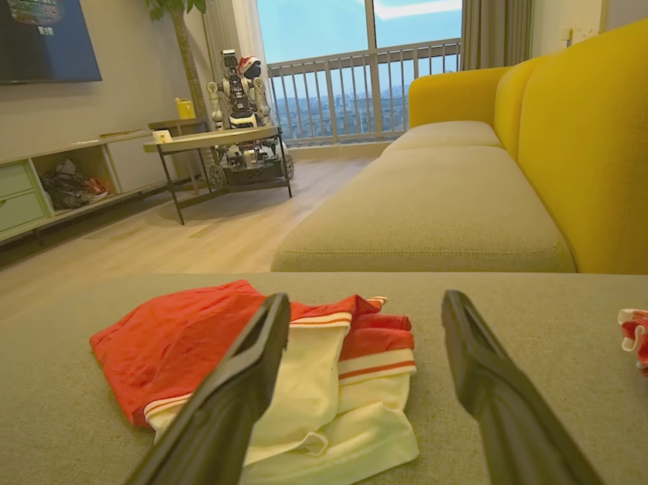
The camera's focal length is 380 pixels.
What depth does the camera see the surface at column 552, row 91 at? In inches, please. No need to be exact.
36 in
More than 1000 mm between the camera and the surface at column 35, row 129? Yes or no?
yes
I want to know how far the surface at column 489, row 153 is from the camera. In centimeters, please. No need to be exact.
132 cm
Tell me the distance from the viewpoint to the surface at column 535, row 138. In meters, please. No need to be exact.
1.07 m
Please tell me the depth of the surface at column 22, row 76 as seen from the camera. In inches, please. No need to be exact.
92 in
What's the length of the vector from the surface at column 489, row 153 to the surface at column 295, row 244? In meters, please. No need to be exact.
0.91 m
